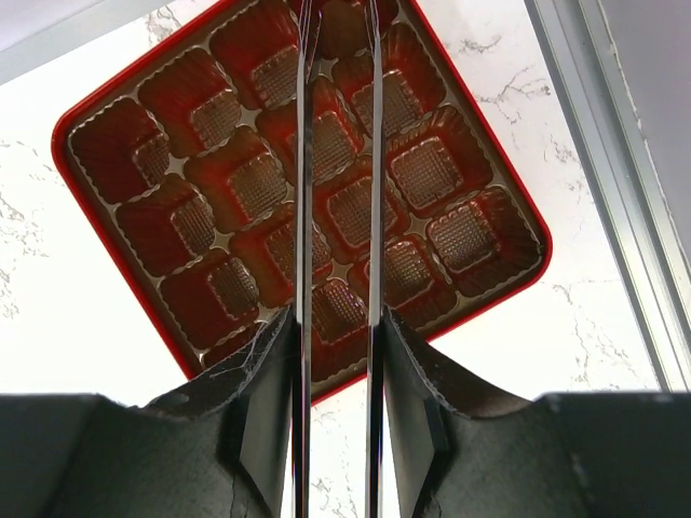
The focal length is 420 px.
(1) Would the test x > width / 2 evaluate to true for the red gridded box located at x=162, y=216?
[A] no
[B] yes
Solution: [A] no
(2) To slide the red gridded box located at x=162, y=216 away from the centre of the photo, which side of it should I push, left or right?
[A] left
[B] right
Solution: [B] right
